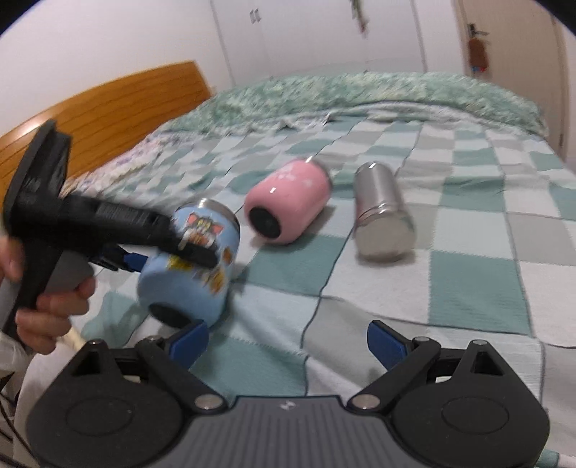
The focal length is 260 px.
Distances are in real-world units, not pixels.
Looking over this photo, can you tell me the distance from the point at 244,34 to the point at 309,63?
0.70 meters

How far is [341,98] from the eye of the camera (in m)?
0.82

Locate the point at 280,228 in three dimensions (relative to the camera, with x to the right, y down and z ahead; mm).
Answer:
(-8, -36, 304)

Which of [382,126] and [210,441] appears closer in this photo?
[210,441]

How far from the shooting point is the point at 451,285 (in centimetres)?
21.0

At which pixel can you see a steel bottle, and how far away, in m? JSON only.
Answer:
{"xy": [382, 212], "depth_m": 0.241}

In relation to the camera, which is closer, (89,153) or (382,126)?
(382,126)

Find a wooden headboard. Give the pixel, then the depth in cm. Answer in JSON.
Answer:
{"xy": [108, 114], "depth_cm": 119.2}

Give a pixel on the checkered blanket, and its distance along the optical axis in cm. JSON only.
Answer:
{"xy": [467, 252], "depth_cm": 23.6}

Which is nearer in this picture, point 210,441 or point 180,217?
point 210,441

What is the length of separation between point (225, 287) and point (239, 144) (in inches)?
29.88

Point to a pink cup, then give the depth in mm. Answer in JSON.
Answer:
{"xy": [288, 205], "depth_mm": 292}

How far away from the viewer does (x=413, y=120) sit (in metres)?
0.68

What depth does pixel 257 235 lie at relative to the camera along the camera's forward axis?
360 millimetres

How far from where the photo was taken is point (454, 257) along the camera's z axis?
0.778 feet

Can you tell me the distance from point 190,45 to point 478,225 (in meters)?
2.46

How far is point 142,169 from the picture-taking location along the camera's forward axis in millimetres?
993

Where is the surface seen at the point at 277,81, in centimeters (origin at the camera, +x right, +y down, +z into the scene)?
(-5.4, -87.2, 109.4)

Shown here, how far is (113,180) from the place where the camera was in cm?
95.8

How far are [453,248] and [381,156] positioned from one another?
1.068ft

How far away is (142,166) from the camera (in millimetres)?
1046
